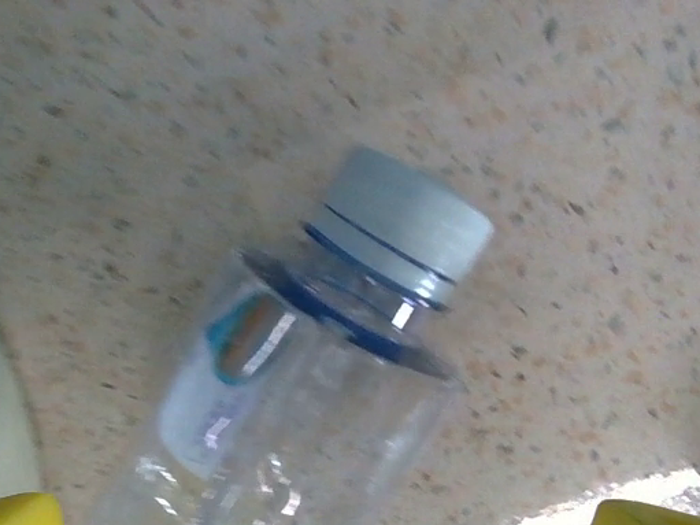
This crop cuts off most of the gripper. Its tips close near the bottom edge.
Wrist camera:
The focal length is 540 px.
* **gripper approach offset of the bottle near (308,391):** 5.3 cm
